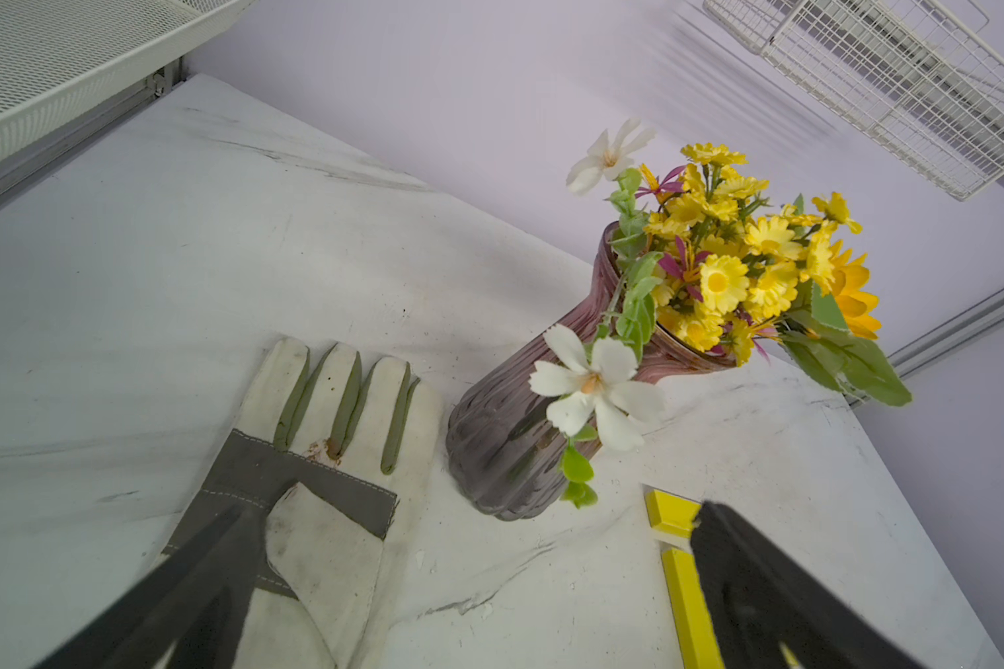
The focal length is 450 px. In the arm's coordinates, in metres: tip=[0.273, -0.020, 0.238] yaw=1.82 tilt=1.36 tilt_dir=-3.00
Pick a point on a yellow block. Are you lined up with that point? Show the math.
Yellow block: pixel (672, 512)
Where the gripper would land if lowered vertically: below the picture
Gap right in the picture ≈ 0.313 m
Gap up in the picture ≈ 0.147 m
Picture right, in the arm's axes = (cos(yaw), sin(yaw)) = (cos(1.82), sin(1.82)) = (-0.247, 0.969)
Picture up, in the arm's axes = (-sin(yaw), cos(yaw)) = (-0.969, -0.247)
Move = gap right × picture right + gap up × picture up = 0.313 × (-0.247, 0.969) + 0.147 × (-0.969, -0.247) = (-0.220, 0.267) m
New position = tip + move = (0.273, -0.020) + (-0.220, 0.267) = (0.053, 0.247) m
Distance to move = √((-0.220)² + 0.267²) = 0.346 m
Lined up (within 0.02 m)? 0.346 ≥ 0.02, so no
